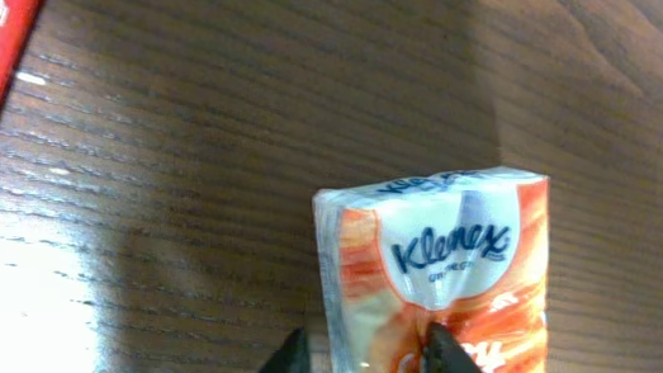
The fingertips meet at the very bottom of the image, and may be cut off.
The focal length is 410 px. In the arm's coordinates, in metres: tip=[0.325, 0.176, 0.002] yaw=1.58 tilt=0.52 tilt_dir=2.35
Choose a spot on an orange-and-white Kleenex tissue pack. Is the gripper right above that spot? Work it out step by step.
Orange-and-white Kleenex tissue pack: at (448, 286)
Spot straight below the gripper: (360, 365)
Gap right in the image ~ 0.017 m
Gap up in the image ~ 0.020 m
Image right, in the arm's axes = (cos(yaw), sin(yaw)) = (cos(1.58), sin(1.58)) = (-0.009, 1.000)
Image up, in the arm's axes = (-sin(yaw), cos(yaw)) = (-1.000, -0.009)
Move = gap right * image right + gap up * image up = 0.017 * (-0.009, 1.000) + 0.020 * (-1.000, -0.009) = (-0.020, 0.017) m
Goal = tip + move = (0.325, 0.176) + (-0.020, 0.017) = (0.305, 0.193) m
Distance to move = sqrt((-0.020)**2 + 0.017**2) = 0.026 m
Lined up (within 0.02 m)? 0.026 >= 0.02, so no
